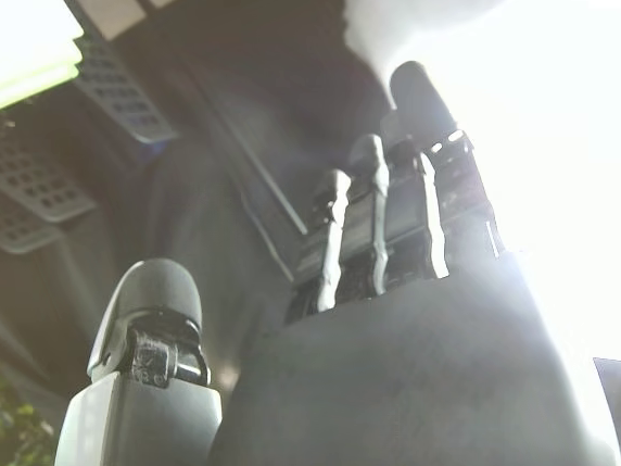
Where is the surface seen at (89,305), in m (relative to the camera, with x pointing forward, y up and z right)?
(0.948, -0.188, -0.567)

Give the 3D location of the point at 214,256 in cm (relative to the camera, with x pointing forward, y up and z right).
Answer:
(93.5, -6.2, -24.6)

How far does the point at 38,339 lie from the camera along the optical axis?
0.94 metres

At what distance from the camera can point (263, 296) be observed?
37.49 inches

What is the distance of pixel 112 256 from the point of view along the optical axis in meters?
0.93

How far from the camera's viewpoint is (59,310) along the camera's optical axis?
3.078 feet

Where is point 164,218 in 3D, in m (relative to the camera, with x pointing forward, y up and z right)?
(0.916, 0.034, -0.360)

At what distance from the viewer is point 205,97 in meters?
0.85

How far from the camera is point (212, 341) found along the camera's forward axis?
0.98m

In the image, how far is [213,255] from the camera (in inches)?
36.79

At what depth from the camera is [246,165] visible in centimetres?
88.1

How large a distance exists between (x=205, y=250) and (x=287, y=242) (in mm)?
209

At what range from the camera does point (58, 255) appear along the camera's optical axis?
2.996 feet
